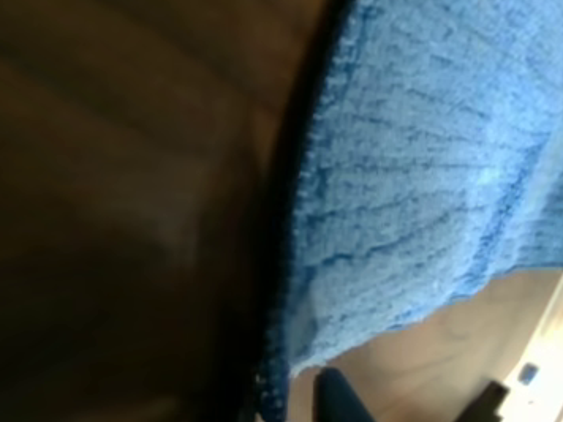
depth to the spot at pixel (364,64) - 0.08 meters.
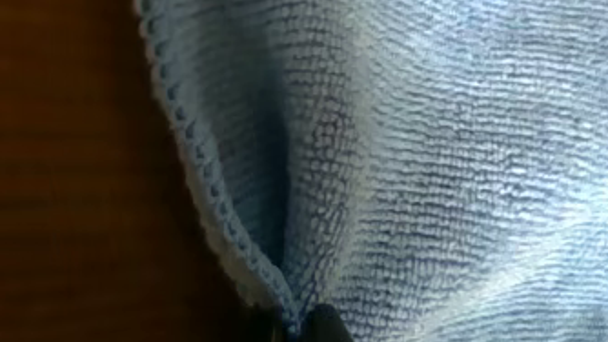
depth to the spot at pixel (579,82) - 0.13 meters.
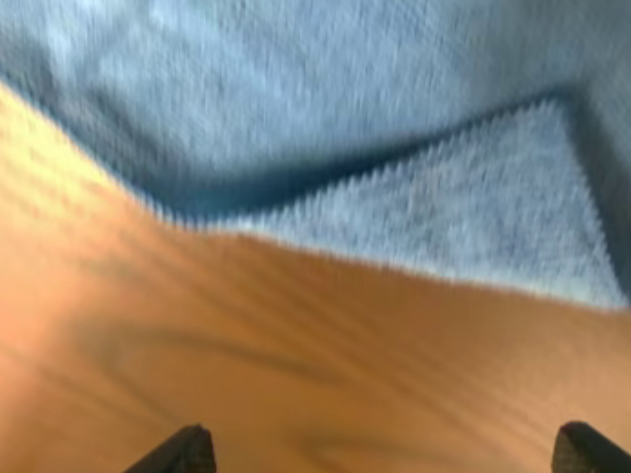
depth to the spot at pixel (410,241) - 0.17 meters.
